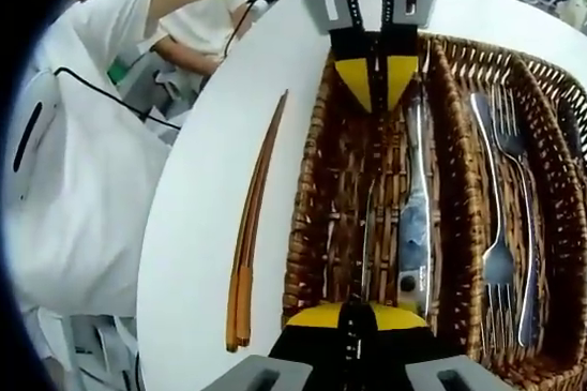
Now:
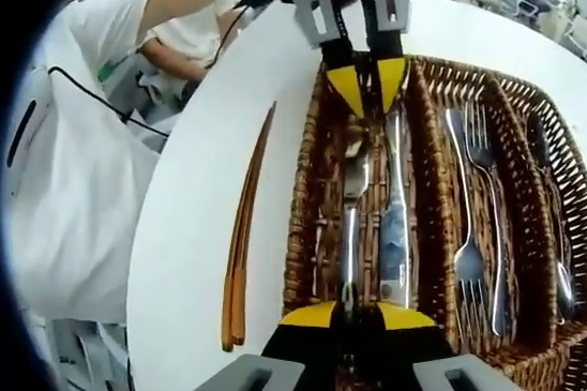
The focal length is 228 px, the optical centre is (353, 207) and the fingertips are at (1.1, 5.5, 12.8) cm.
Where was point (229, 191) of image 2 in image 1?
[240, 178]
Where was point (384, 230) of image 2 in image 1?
[403, 227]
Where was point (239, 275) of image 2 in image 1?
[244, 273]
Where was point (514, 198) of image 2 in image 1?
[547, 192]
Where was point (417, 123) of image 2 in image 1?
[440, 108]
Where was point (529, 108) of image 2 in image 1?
[558, 94]
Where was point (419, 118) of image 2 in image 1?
[442, 101]
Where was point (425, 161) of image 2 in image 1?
[450, 148]
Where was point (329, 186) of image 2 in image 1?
[343, 177]
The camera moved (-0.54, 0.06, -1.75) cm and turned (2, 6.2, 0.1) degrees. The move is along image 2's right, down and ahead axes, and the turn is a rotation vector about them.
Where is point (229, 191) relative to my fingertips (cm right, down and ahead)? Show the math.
Same point in image 1: (240, 178)
Lens distortion: noticeable, but triangulation still works here
Without the rotation = (240, 178) rotated by (-2, -6.2, -0.1) degrees = (208, 185)
Disparity in x = 208 − 229 = -21 px
Pixels from centre = 208 − 353 = -145 px
Depth = (focal length × move right − pixels from centre × move ahead) ÷ disparity = (228 × (-0.54) − (-145) × (-1.75)) ÷ (-21) = (-123.12 − 253.75) ÷ (-21) = -376.87 ÷ (-21) = 17.9 cm
Right of the camera ≈ -10.9 cm
Down from the camera ≈ -1.5 cm
From the fingertips = (right, down, depth) − fingertips = (-10.9, -1.5, 17.9) − (1.1, 5.5, 12.8) = (-12.0, -7.0, 5.1) cm
Between the fingers? no
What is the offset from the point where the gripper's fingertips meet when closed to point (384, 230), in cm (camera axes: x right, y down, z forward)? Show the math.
Same point in image 1: (403, 227)
Lens distortion: small
Without the rotation = (403, 227) rotated by (-2, -6.2, -0.1) degrees = (378, 235)
Disparity in x = 378 − 384 = -6 px, too small to triangulate
Depth ≈ 15.4 cm
Right of the camera = (x − centre x) × depth ÷ focal length = (384 − 353) × 15.4 ÷ 228 = 2.1 cm
Down from the camera = (y − centre y) × depth ÷ focal length = (230 − 207) × 15.4 ÷ 228 = 1.6 cm
From the fingertips = (right, down, depth) − fingertips = (2.1, 1.6, 15.4) − (1.1, 5.5, 12.8) = (1.0, -3.9, 2.6) cm
Between the fingers? no
